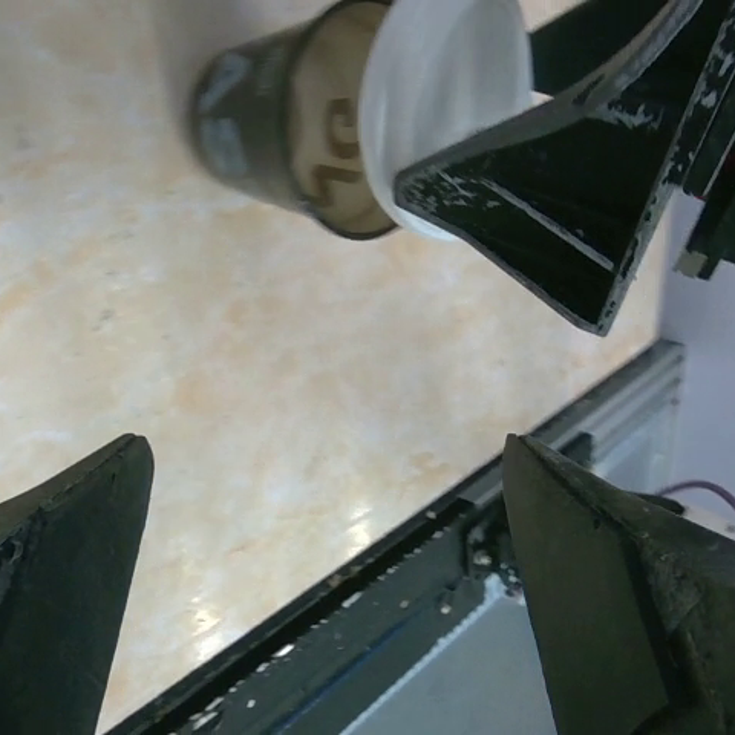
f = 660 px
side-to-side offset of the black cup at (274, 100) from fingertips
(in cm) Left 1.8 centimeters.
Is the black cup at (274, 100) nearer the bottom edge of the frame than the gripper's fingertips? No.
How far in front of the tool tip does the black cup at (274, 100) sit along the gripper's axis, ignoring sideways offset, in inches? 5.5 inches.
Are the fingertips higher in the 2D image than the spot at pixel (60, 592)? Yes.
